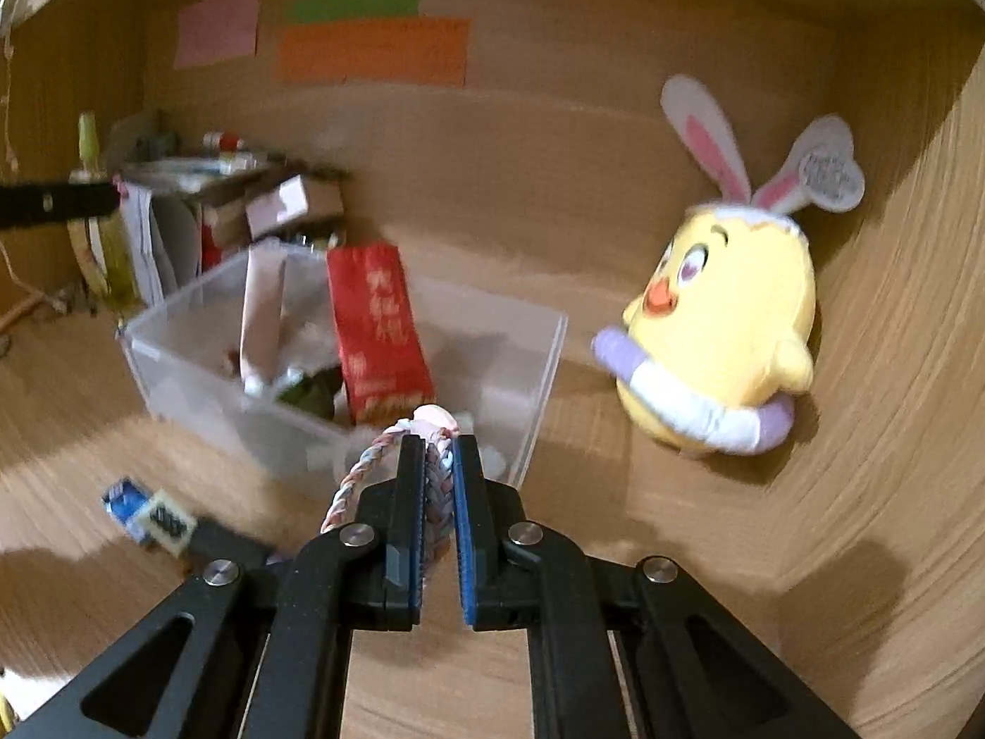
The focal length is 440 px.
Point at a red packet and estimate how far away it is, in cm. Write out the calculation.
Position in the image: (387, 375)
Endpoints: (339, 341), (413, 326)
Apparent span = √((413 − 339)² + (341 − 326)²) = 76 px
Actual span ≈ 5.3 cm
Depth = focal length × actual span / apparent span = 440 × 5.3 / 76 = 30.7 cm
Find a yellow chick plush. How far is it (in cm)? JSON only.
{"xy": [707, 359], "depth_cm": 22.2}
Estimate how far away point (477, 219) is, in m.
0.401
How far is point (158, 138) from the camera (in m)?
0.447
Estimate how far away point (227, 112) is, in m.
0.427
